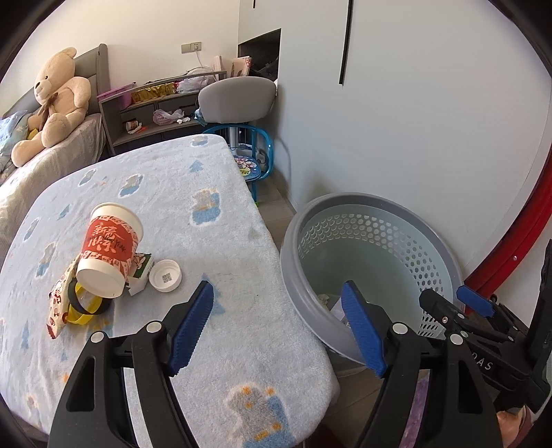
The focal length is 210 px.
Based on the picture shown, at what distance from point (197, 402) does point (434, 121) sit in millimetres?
524

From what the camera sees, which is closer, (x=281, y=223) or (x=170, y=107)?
(x=281, y=223)

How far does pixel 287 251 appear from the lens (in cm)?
22.3

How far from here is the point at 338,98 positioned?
1.636 feet

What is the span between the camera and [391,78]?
12.32 inches

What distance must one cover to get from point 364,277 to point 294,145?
0.645 meters

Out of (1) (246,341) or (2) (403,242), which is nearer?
(1) (246,341)

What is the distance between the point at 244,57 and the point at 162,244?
1.621 metres

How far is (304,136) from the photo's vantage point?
747mm

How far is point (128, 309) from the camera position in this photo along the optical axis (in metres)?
0.188

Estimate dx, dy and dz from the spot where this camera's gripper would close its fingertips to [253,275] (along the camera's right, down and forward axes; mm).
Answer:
(-27, 10, 106)

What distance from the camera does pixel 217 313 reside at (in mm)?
201

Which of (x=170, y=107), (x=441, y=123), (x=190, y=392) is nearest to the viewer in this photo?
(x=190, y=392)

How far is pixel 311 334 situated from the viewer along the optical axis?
190 millimetres

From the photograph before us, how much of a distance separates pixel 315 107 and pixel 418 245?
564 mm

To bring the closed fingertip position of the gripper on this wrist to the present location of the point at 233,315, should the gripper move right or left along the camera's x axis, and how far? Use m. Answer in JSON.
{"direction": "left", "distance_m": 0.044}

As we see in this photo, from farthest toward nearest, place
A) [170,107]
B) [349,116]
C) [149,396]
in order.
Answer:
[170,107] → [349,116] → [149,396]

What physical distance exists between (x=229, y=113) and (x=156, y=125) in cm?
63.7

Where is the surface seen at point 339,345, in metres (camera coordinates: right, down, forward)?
(0.054, 0.096, 0.161)

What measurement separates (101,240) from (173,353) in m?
0.155

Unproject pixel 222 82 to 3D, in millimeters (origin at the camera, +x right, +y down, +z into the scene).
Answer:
(-224, -619, 678)

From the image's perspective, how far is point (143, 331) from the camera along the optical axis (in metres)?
0.067

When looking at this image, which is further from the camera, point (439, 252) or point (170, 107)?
point (170, 107)

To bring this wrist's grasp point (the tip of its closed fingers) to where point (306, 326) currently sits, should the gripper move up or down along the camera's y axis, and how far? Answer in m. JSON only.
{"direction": "down", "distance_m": 0.056}

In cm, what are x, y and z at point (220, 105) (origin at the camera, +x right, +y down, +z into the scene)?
(-24.8, -56.6, 77.5)

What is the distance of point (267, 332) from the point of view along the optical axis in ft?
0.626

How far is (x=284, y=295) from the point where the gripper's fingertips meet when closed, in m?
0.095
